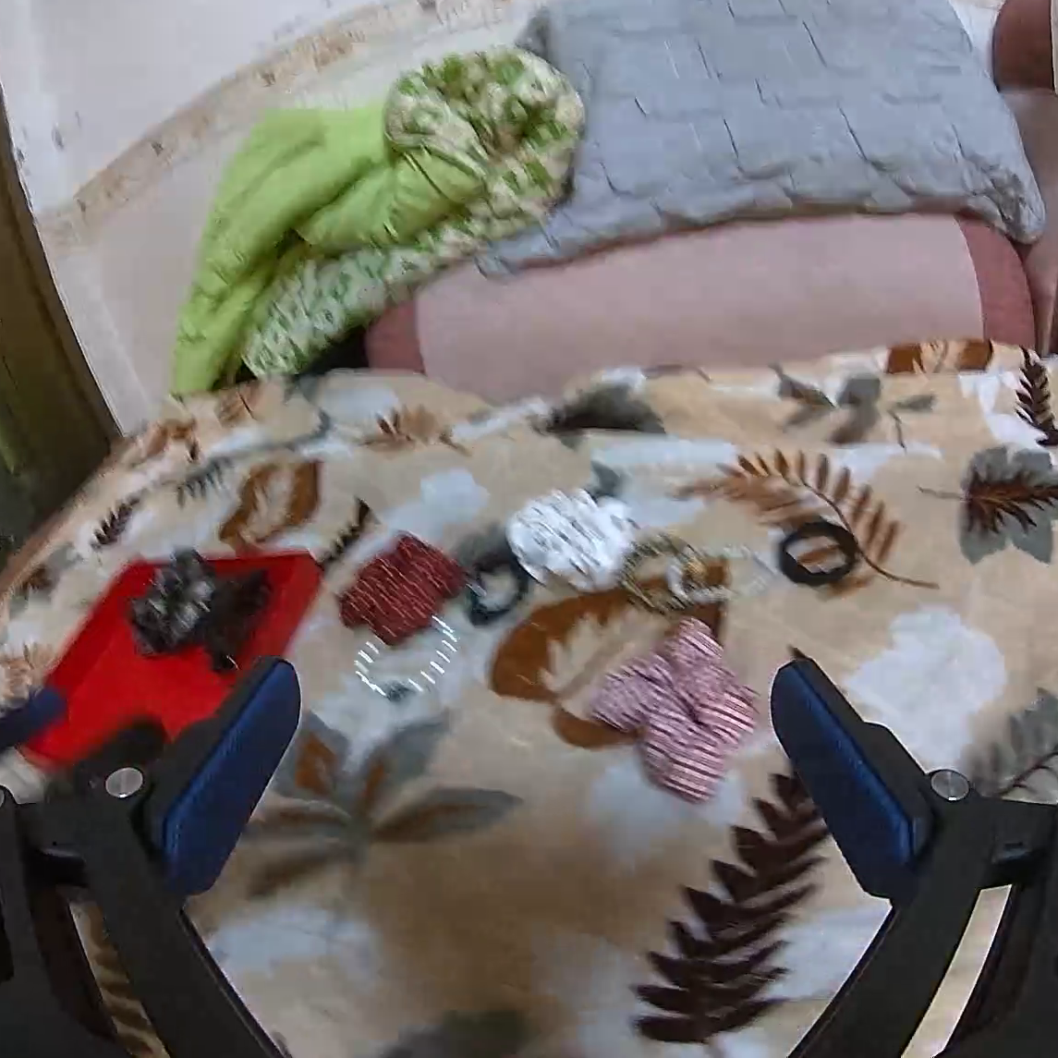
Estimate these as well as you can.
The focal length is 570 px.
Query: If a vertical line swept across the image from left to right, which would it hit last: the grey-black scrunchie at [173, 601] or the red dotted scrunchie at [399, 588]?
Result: the red dotted scrunchie
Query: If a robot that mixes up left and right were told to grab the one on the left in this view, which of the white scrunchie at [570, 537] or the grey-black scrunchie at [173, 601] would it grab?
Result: the white scrunchie
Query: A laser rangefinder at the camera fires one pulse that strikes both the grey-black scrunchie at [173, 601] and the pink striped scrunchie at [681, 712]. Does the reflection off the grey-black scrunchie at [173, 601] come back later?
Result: yes
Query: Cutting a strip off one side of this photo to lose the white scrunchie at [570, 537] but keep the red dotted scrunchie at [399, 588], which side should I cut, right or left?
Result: right
